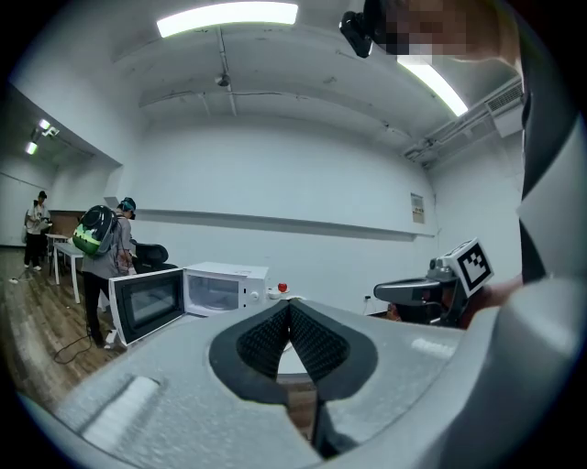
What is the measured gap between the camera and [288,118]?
185.6 cm

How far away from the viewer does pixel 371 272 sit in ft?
6.461

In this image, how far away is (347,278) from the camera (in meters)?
1.901

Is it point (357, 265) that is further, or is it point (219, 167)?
point (357, 265)

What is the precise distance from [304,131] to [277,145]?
0.533 metres

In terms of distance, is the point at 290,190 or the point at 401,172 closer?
the point at 290,190

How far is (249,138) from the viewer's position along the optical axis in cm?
173.4

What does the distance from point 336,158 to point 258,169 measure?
1.169 m

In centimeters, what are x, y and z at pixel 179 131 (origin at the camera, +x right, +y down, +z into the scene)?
(-178.4, -163.9, 158.4)

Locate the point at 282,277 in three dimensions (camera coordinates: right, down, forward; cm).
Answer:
(-10.0, 59.3, 177.5)

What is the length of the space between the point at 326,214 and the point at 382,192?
3.660 feet

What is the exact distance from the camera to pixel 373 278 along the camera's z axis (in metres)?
1.970

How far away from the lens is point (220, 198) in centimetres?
162.3

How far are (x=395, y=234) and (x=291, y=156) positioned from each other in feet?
7.121

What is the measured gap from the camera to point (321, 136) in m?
1.908

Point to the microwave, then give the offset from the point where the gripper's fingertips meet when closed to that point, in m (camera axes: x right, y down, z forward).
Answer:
(225, 285), offset (-0.449, 0.312, 0.758)

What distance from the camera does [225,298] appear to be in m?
0.780
